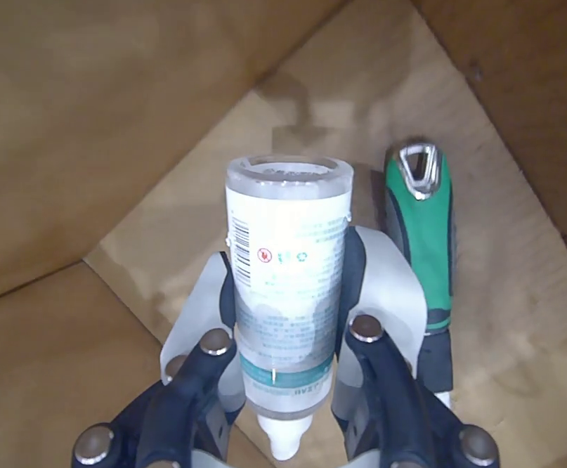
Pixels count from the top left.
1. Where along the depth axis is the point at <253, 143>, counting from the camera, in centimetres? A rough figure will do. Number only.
19
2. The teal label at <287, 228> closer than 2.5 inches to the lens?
no
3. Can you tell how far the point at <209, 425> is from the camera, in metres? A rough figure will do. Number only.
0.08
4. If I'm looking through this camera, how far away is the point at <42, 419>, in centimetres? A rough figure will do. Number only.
16
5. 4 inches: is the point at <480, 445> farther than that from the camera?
no
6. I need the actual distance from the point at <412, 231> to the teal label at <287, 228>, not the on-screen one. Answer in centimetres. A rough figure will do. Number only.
7
